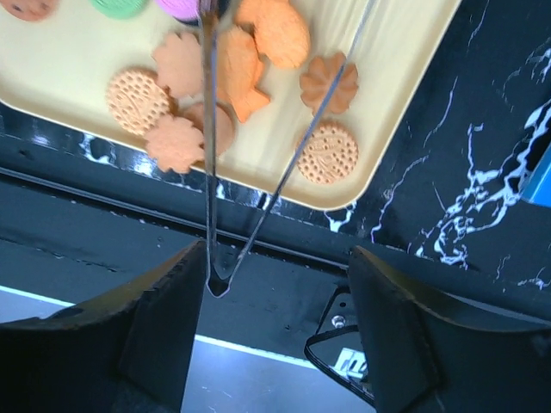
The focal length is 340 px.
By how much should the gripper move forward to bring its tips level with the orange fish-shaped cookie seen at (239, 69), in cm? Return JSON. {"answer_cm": 14.0}
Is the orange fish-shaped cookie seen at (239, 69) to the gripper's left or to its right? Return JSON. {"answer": "left"}
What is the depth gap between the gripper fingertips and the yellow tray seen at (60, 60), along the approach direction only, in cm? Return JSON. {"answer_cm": 16.2}
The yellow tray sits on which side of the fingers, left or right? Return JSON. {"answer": "left"}
